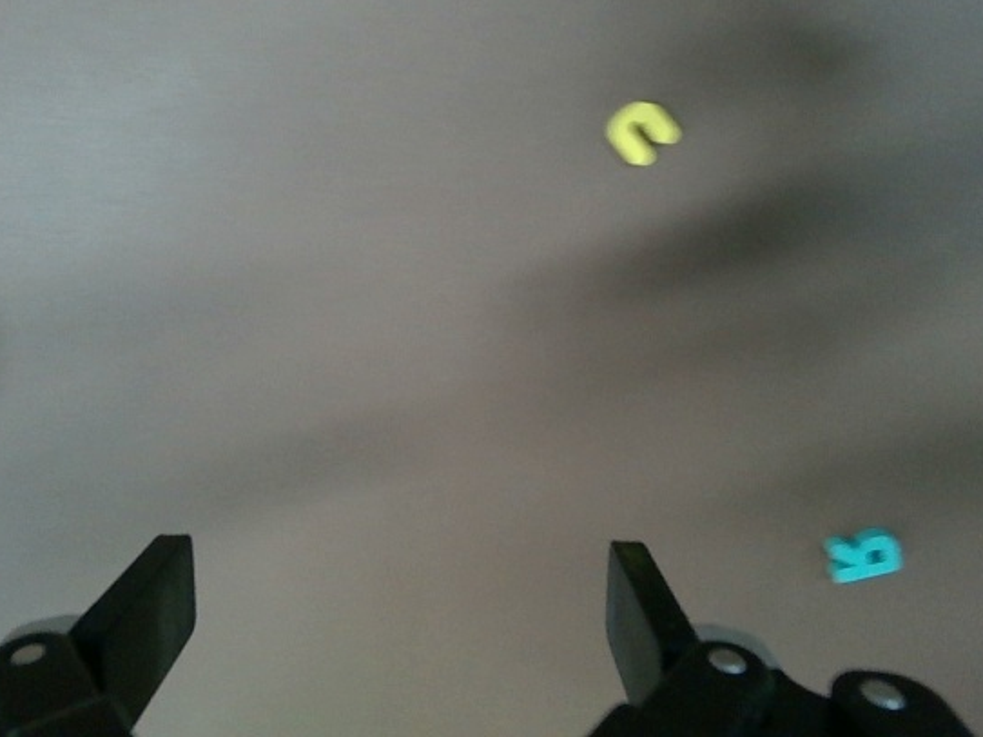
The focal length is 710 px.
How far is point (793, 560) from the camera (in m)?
0.39
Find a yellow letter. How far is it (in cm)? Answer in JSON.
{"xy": [642, 133], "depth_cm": 31.8}
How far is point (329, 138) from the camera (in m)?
0.32
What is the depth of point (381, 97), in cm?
31.8
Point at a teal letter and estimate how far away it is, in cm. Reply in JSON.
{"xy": [864, 556], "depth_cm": 37.6}
